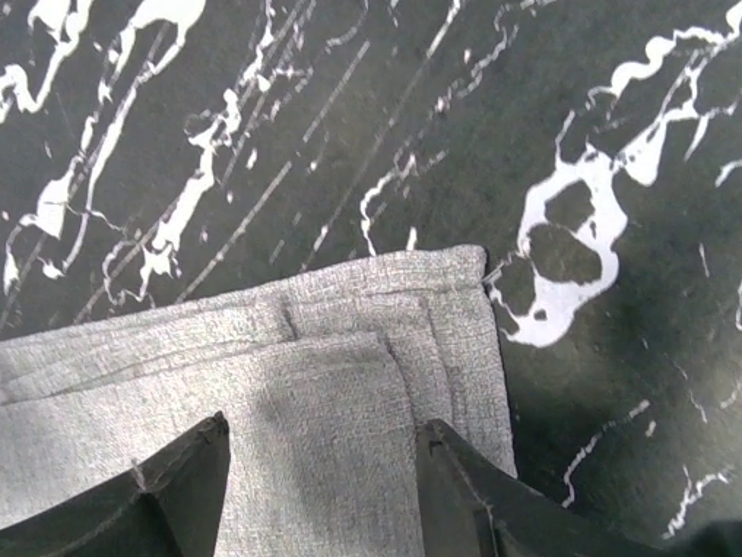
1. Say how far the tool tip is from the grey cloth at (339,354). A rough figure will do.
0.02 m.
